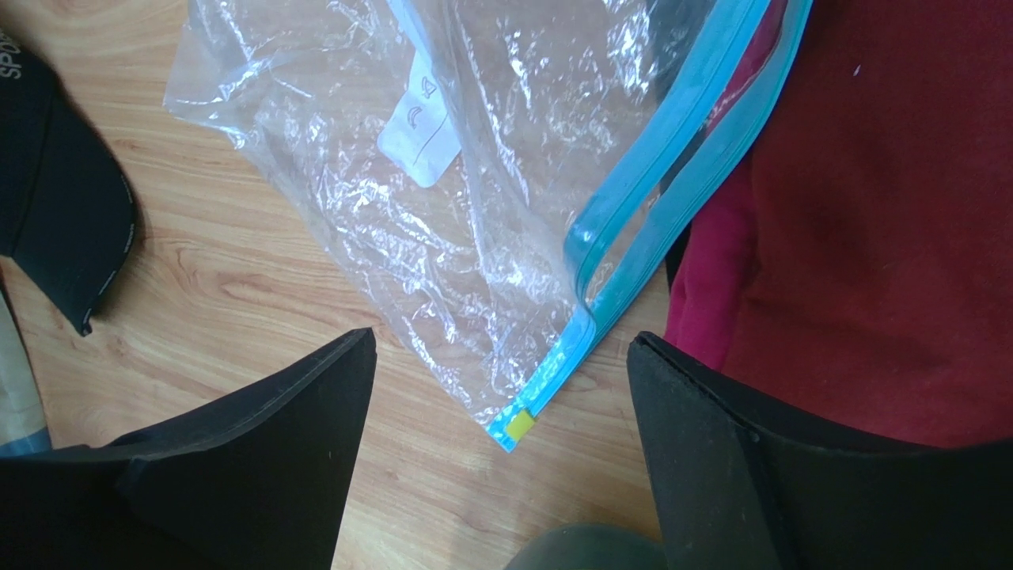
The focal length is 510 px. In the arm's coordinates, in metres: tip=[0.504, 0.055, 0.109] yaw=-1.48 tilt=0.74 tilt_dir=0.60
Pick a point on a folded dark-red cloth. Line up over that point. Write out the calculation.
Folded dark-red cloth: pixel (880, 237)
Spot straight below the gripper: (581, 276)
Offset right in the picture ≈ 0.097 m
Offset up in the picture ≈ 0.031 m
Picture right, in the arm's axes = (cos(yaw), sin(yaw)) = (cos(-1.48), sin(-1.48)) = (0.091, -0.996)
Picture up, in the arm's axes = (-sin(yaw), cos(yaw)) = (0.996, 0.091)
Move = offset right × picture right + offset up × picture up = 0.097 × (0.091, -0.996) + 0.031 × (0.996, 0.091) = (0.040, -0.094) m
Goal = tip + move = (0.504, 0.055) + (0.040, -0.094) = (0.544, -0.039) m
Length of the move = √(0.040² + (-0.094)²) = 0.102 m
Lined up to begin with (within 0.02 m)? 0.102 ≥ 0.02, so no
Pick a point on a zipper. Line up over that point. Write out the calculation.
Zipper: pixel (564, 353)
Spot straight below the gripper: (581, 276)
Offset right in the picture ≈ 0.002 m
Offset up in the picture ≈ -0.025 m
Picture right, in the arm's axes = (cos(yaw), sin(yaw)) = (cos(-1.48), sin(-1.48)) = (0.091, -0.996)
Picture up, in the arm's axes = (-sin(yaw), cos(yaw)) = (0.996, 0.091)
Move = offset right × picture right + offset up × picture up = 0.002 × (0.091, -0.996) + (-0.025) × (0.996, 0.091) = (-0.025, -0.004) m
Goal = tip + move = (0.504, 0.055) + (-0.025, -0.004) = (0.479, 0.051) m
Length of the move = √((-0.025)² + (-0.004)²) = 0.025 m
Lined up to begin with (within 0.02 m)? 0.025 ≥ 0.02, so no
